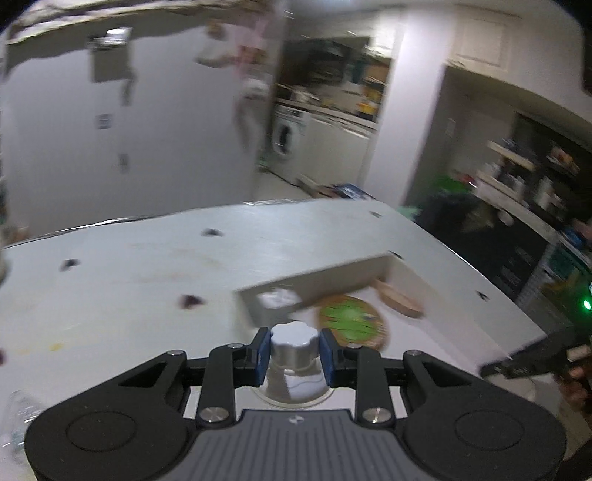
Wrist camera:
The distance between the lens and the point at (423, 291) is 383 millimetres.
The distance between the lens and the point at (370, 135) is 1863 millimetres.
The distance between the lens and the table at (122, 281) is 328 millimetres.
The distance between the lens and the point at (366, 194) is 1915 millimetres.
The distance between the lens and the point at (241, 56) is 802 millimetres.
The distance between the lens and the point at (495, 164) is 1224 millimetres.
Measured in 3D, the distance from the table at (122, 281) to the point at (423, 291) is 434 millimetres.
